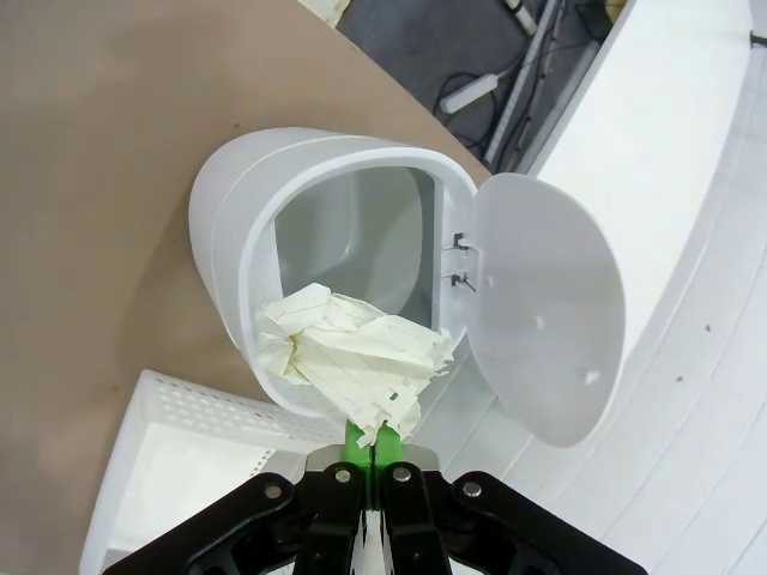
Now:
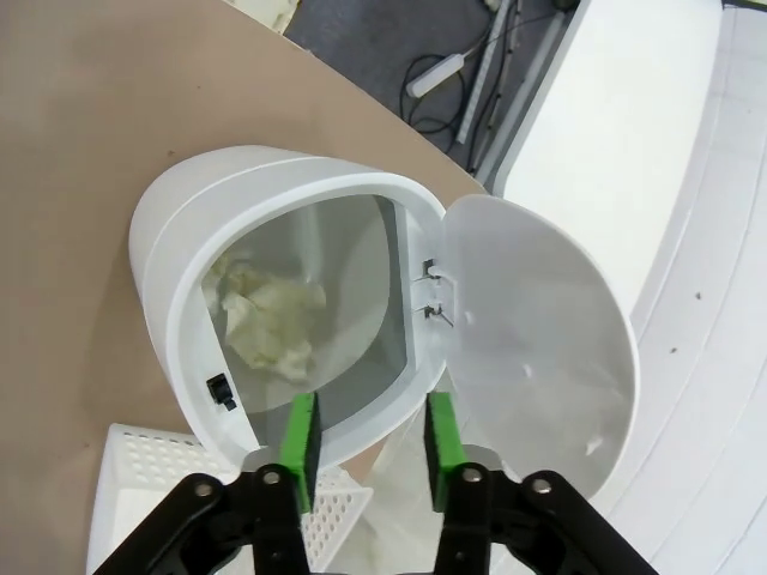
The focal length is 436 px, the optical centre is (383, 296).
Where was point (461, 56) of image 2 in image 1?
[495, 77]
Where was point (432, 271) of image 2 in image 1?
[461, 242]
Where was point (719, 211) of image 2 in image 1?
[734, 246]
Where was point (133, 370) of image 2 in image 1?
[173, 320]
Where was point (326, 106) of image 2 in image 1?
[375, 101]
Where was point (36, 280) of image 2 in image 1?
[96, 223]
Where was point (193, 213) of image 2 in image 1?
[269, 164]
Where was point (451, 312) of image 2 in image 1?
[475, 279]
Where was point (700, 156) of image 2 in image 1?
[719, 191]
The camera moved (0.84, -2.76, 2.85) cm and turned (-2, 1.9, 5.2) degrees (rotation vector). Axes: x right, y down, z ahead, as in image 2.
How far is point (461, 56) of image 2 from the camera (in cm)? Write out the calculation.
Match in image 1: (495, 77)
Lens distortion: too large to triangulate
Depth ≈ 139.1 cm
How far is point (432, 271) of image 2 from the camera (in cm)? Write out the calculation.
Match in image 1: (461, 242)
Lens distortion: small
Without the rotation = (461, 242) rotated by (2, -1.9, -5.2) degrees = (441, 221)
Disparity in y = 221 - 271 = -50 px
Pixels from centre = 221 - 296 = -75 px
Depth = (focal length * move down - pixels from centre * move ahead) / disparity = (436 * (-2.76) - (-75) * 2.85) / (-50) = (-1203.36 - (-213.75)) / (-50) = -989.61 / (-50) = 19.8 cm
